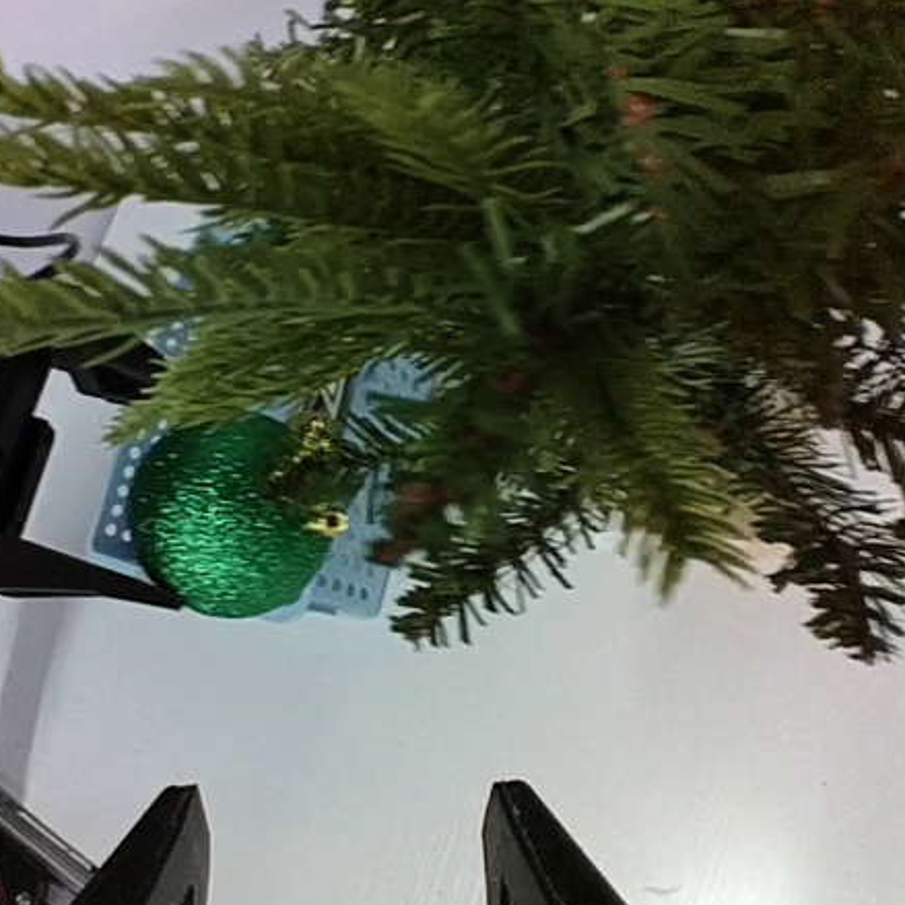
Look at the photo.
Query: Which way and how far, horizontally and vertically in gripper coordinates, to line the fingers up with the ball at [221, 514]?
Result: left 4.0 cm / down 3.1 cm
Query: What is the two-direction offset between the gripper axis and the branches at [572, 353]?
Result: right 3.4 cm / up 5.7 cm
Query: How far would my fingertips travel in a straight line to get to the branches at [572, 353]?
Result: approximately 7.6 cm
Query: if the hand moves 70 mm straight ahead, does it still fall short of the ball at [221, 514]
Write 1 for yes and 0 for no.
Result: 1
